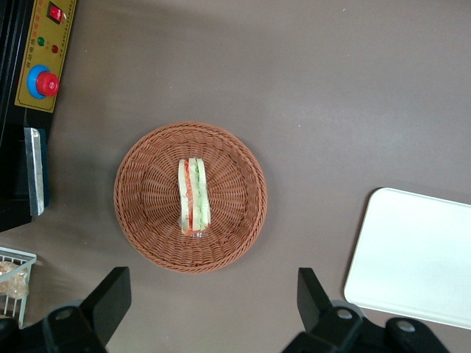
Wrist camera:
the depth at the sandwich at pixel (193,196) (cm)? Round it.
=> 51cm.
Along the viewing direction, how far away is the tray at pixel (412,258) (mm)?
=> 602mm.
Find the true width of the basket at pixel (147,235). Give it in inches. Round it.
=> 12in.
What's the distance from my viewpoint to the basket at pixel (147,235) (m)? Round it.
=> 0.58m.
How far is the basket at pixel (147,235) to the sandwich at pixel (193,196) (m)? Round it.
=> 0.15m.
